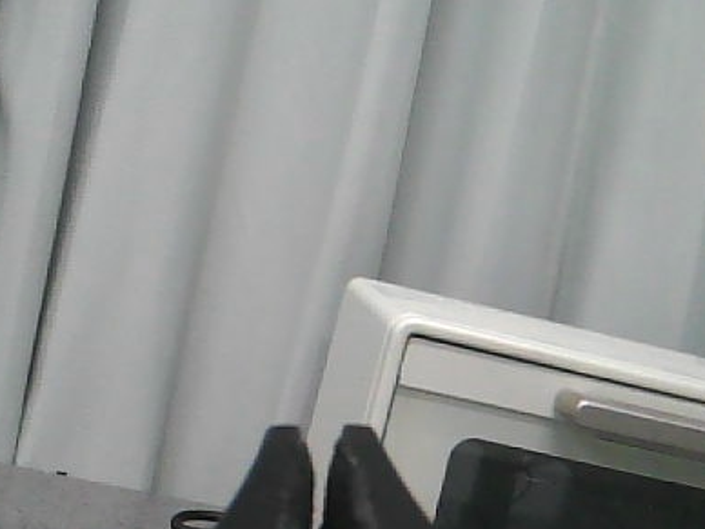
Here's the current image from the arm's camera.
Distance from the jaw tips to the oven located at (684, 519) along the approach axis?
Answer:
25.4 centimetres
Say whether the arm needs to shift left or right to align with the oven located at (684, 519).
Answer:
right
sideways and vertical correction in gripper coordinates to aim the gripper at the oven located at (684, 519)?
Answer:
17.4 centimetres to the right; 20.3 centimetres down
